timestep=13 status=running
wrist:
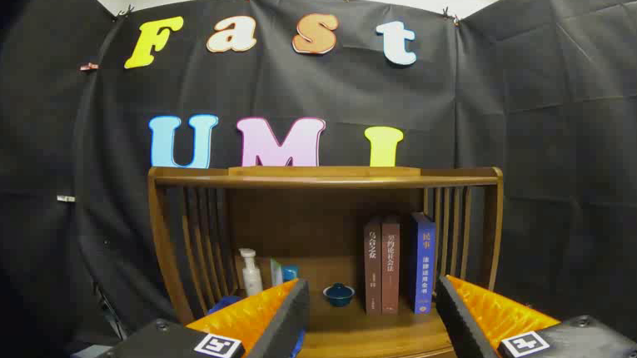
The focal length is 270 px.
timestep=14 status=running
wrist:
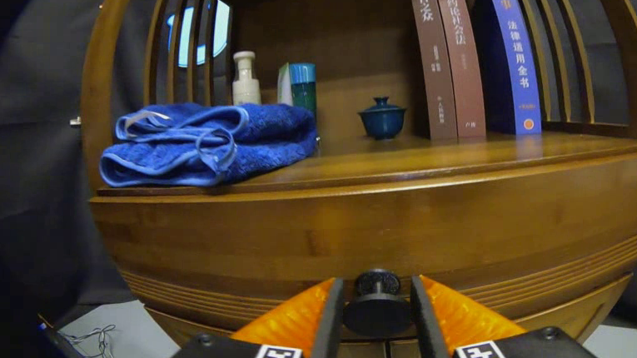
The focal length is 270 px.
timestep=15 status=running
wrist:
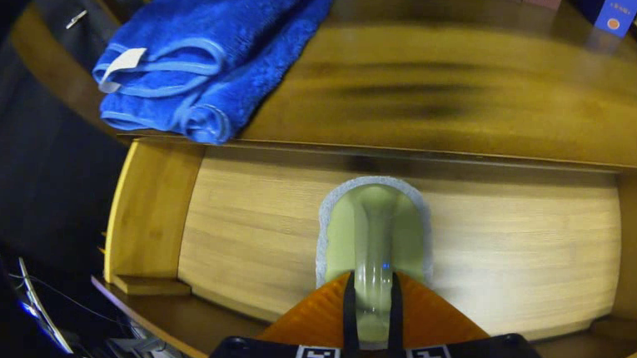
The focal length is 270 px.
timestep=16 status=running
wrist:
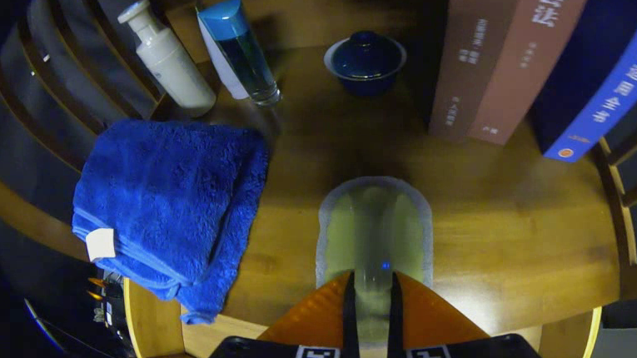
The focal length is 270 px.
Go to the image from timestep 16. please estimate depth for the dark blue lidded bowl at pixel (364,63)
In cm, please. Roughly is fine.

21 cm.

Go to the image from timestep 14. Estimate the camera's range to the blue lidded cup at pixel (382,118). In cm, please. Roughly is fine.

36 cm.

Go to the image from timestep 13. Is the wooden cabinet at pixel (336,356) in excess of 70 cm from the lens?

No.

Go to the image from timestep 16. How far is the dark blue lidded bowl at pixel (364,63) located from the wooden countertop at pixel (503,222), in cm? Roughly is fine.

19 cm.

